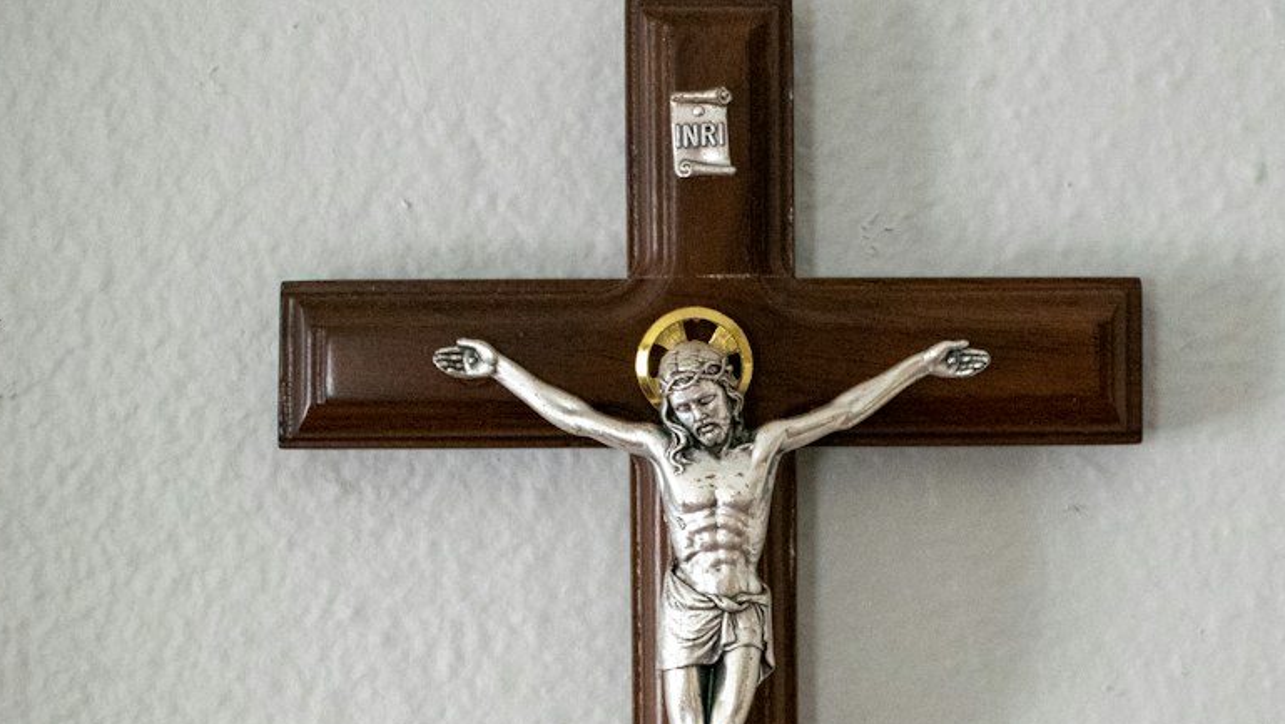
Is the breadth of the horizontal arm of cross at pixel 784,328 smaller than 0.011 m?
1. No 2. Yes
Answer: 1
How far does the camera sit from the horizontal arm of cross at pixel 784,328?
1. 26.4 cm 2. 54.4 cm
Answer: 2
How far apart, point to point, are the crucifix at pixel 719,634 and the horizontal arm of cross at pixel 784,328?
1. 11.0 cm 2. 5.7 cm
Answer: 2
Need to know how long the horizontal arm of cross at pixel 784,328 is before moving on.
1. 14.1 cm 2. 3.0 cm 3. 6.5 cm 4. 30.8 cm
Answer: 1
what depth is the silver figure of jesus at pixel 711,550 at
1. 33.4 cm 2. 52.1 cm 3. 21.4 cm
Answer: 2
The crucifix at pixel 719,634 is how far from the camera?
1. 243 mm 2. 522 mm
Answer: 2
